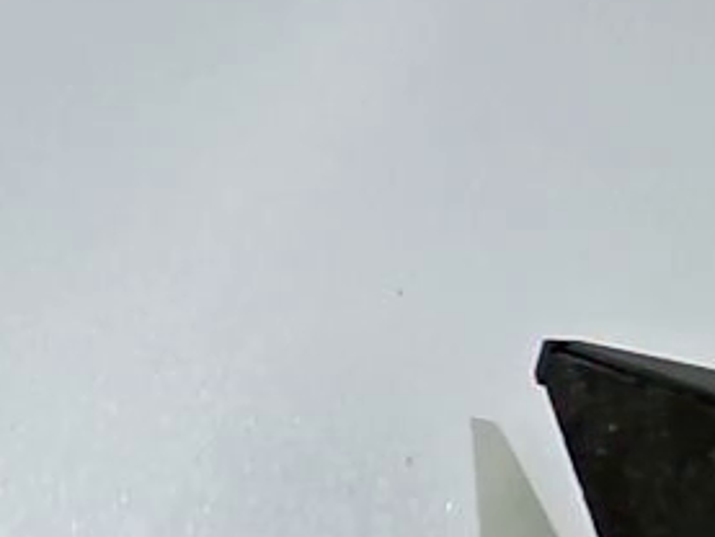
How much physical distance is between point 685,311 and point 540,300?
0.081ft

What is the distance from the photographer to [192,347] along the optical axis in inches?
4.39

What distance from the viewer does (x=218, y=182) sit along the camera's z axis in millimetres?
130

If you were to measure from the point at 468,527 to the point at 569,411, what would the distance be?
24 mm

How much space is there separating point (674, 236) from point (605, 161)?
1.8 centimetres

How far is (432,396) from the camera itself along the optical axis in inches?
4.72

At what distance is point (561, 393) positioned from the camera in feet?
0.323

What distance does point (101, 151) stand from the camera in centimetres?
12.6

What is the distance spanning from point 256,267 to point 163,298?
1.6cm

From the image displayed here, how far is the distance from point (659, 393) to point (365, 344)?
4.5 cm

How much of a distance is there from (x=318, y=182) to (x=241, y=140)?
1.5 cm

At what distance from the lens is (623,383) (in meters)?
0.091

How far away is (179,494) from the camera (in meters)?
0.099

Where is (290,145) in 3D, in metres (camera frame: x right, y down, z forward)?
(-0.012, -0.022, 0.140)

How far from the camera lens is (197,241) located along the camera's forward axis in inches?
4.81

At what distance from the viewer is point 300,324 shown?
12.0 cm

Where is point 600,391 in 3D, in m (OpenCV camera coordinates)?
(0.026, 0.014, 0.094)

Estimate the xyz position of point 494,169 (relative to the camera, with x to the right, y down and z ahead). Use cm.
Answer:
(2.3, -1.8, 15.0)
